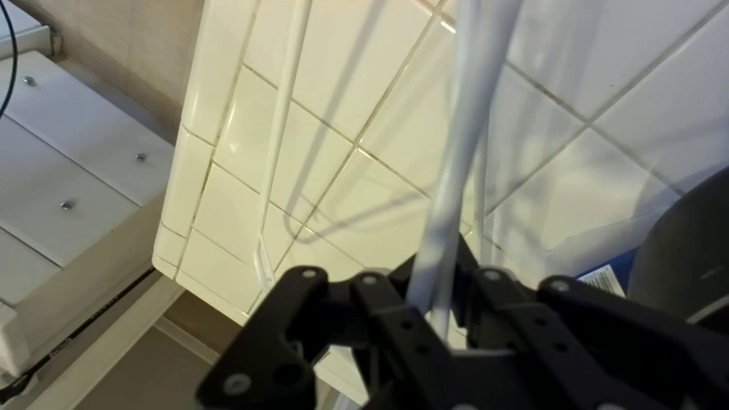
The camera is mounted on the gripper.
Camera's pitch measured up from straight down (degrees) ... 43
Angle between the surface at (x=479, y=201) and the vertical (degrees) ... 90
